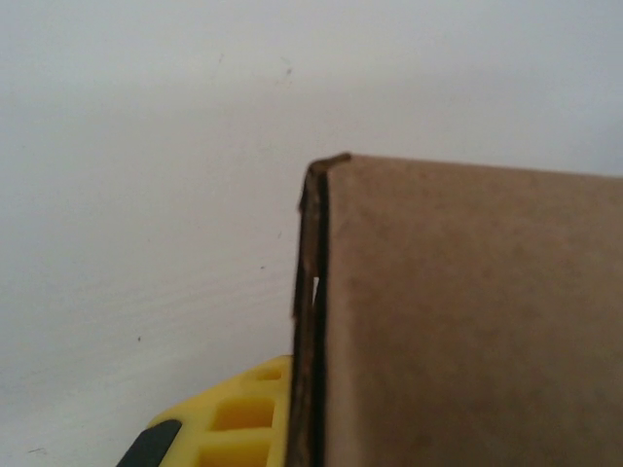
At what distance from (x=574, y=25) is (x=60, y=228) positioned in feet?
1.20

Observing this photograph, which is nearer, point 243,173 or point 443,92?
point 243,173

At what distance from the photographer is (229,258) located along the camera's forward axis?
0.18 m

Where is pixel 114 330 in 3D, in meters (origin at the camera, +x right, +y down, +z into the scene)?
(-0.084, 0.042, 0.165)

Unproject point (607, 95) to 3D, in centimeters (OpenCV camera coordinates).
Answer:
(21.7, -9.9, 27.3)

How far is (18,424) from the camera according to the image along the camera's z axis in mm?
149

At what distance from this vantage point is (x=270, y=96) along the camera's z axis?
0.696 ft

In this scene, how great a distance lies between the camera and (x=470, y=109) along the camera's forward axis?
24.2 centimetres

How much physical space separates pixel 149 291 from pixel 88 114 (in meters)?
0.09

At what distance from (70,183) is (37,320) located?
0.206 ft

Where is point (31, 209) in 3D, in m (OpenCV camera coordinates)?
(-0.125, -0.011, 0.171)

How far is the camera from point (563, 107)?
0.854 feet

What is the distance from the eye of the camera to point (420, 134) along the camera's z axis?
228mm

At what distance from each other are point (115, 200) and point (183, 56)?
89mm

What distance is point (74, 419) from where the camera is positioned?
6.05 inches

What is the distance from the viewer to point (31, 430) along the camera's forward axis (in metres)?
0.15

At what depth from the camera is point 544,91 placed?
26.0 centimetres

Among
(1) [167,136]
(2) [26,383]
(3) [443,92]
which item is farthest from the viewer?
(3) [443,92]

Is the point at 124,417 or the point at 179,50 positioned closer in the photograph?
the point at 124,417

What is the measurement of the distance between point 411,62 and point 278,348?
19.1 centimetres

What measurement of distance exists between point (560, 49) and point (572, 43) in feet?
0.05

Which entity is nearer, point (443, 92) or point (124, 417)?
point (124, 417)

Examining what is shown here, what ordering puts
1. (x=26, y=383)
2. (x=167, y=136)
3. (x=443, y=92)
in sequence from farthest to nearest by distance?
1. (x=443, y=92)
2. (x=167, y=136)
3. (x=26, y=383)
